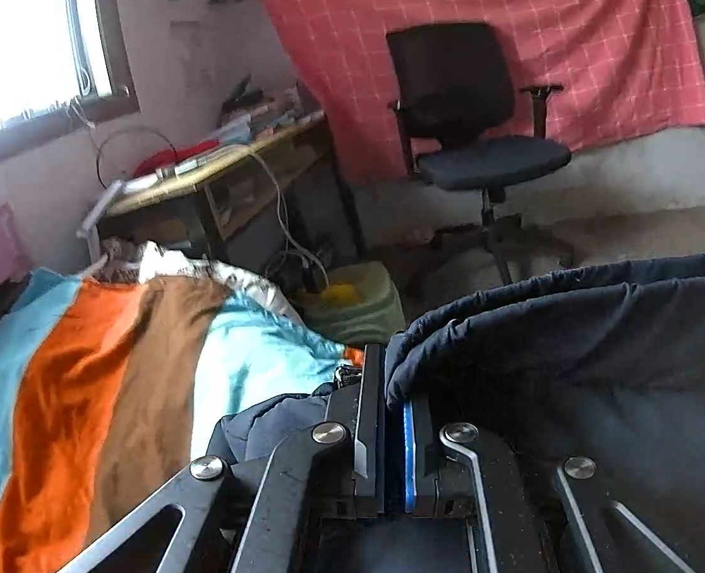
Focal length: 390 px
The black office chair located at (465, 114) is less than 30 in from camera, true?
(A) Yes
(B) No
(B)
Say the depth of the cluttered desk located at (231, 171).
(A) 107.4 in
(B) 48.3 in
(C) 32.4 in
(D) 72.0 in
(C)
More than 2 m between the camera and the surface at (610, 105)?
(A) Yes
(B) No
(B)
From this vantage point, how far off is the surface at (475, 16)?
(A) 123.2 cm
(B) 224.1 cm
(A)
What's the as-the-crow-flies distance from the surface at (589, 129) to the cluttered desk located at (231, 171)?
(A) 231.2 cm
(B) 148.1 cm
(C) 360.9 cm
(B)
